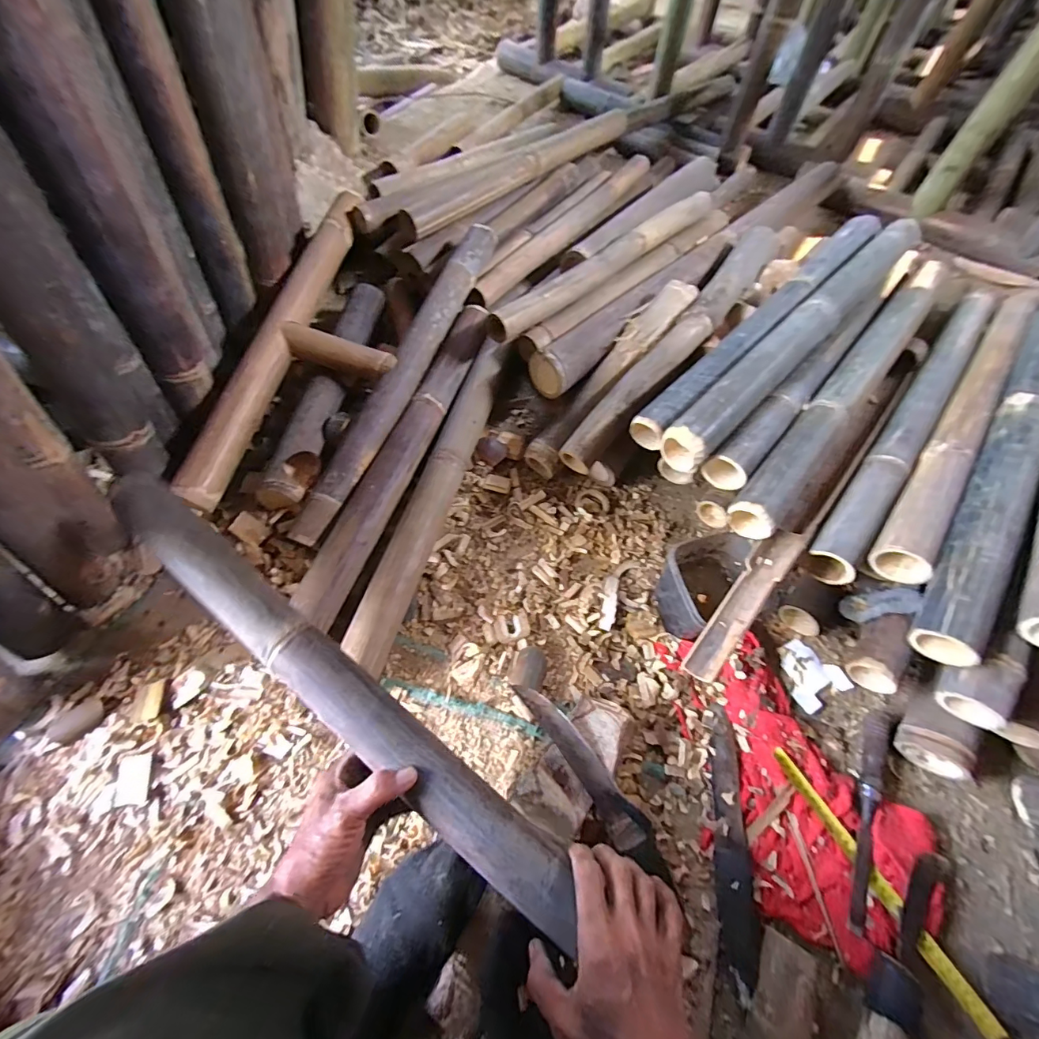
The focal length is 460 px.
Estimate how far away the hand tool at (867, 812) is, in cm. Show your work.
Edge pixels: (881, 711), (851, 929)
Real size across the view ≈ 25.8 cm
Apparent size = √((881 - 851)² + (929 - 711)²) = 220 px
Depth = focal length · real size / apparent size = 460 · 25.8 / 220 = 53.9 cm
